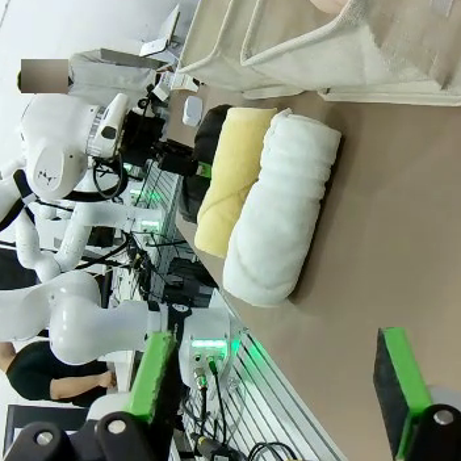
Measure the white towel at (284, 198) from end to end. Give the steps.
Actual size ~ 20.4 cm
Edge pixels: (249, 303), (311, 120)
Size in pixels = sqrt((311 - 249)**2 + (303 - 120)**2) = 193 px
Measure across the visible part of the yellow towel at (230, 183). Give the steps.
Actual size ~ 21.0 cm
Edge pixels: (210, 254), (252, 109)
Size in pixels = sqrt((252 - 210)**2 + (254 - 109)**2) = 151 px
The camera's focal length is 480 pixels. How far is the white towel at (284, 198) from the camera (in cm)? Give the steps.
Distance = focal length * actual size / size in pixels = 480 * 20.4 / 193 = 50.7 cm
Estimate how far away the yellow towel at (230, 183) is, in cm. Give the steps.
Distance = focal length * actual size / size in pixels = 480 * 21.0 / 151 = 66.8 cm
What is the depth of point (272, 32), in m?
0.528
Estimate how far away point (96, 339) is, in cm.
89.2
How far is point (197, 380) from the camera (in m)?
1.009
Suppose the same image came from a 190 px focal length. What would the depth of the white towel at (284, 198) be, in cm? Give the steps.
Distance = focal length * actual size / size in pixels = 190 * 20.4 / 193 = 20.1 cm
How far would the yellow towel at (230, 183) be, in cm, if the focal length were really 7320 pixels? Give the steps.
Distance = focal length * actual size / size in pixels = 7320 * 21.0 / 151 = 1018.0 cm
